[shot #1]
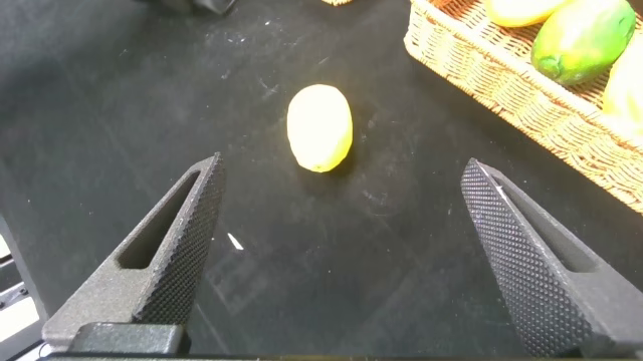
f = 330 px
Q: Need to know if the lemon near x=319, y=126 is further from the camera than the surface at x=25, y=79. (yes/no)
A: No
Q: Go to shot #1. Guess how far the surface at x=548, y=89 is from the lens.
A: 24.4 centimetres
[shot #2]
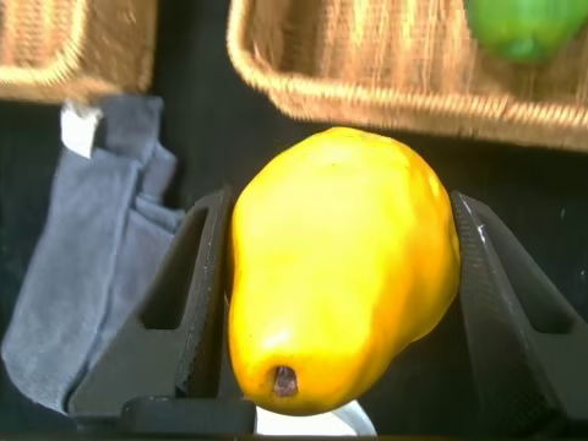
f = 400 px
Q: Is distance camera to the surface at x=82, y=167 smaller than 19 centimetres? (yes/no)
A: No
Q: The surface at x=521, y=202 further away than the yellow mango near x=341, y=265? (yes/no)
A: Yes
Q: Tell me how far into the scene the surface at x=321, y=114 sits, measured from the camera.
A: 23.9 centimetres
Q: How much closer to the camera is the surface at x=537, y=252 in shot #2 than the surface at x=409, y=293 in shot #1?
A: 4.7 centimetres
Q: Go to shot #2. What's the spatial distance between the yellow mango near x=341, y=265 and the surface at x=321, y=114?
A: 16.4 centimetres
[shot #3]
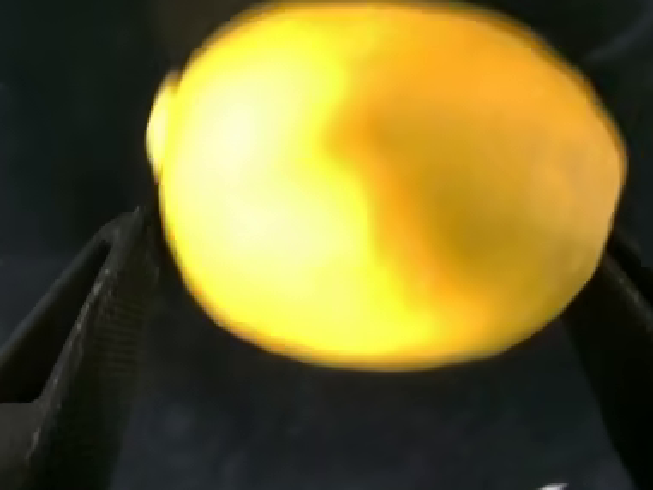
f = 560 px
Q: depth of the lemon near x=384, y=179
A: 7.0 centimetres
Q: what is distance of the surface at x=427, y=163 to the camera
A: 7.1 centimetres
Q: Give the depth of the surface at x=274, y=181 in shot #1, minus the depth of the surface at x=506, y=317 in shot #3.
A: 25.2 centimetres
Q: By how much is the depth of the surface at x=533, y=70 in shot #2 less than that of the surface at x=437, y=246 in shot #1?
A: 6.1 centimetres
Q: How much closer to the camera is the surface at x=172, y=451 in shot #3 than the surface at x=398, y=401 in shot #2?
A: 11.9 centimetres
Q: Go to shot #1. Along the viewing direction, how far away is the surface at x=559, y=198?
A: 27.8 centimetres
